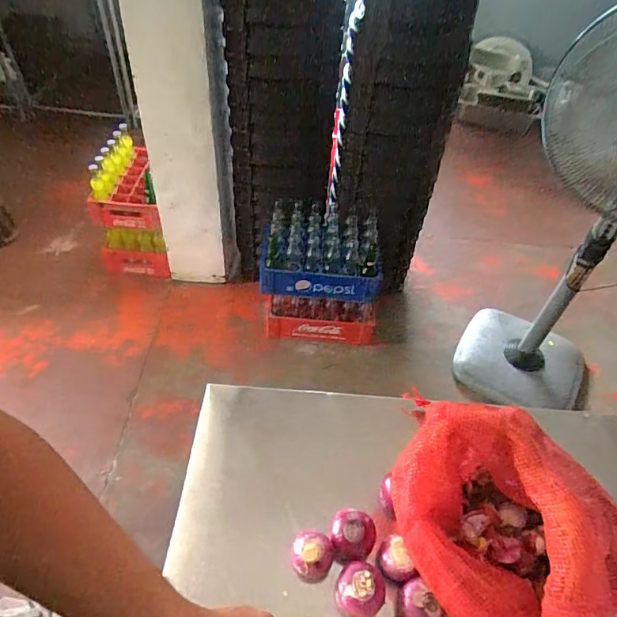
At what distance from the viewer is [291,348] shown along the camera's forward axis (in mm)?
1734

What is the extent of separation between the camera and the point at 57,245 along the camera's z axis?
75.42 inches

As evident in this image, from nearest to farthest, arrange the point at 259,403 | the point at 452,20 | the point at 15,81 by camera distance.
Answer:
the point at 259,403 → the point at 452,20 → the point at 15,81

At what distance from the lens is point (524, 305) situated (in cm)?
192.3

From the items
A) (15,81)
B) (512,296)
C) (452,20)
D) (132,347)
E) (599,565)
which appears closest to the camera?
(599,565)

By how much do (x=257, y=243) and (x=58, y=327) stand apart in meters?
0.848

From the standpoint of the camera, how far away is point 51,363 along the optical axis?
1.655 meters

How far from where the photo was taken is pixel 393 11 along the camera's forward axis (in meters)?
1.038

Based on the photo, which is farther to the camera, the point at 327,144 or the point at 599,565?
the point at 327,144

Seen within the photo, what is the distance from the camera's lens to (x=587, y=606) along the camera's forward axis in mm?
395

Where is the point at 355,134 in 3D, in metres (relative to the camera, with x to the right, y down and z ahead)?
(0.147, -0.544, 1.471)

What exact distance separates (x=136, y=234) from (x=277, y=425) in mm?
1395

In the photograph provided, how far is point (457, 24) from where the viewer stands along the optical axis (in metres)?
1.078

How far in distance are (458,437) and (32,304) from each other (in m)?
1.844

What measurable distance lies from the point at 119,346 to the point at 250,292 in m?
0.519

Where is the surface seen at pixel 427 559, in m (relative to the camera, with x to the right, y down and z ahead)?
(0.117, 0.248, 0.463)

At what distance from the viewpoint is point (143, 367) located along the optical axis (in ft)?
5.552

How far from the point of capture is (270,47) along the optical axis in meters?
1.127

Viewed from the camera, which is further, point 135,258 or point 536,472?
point 135,258

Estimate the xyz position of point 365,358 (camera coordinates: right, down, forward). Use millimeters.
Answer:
(207, 184, 1719)

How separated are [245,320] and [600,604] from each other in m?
1.443

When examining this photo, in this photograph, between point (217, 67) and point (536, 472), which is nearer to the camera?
point (536, 472)

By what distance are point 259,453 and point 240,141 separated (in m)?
1.265
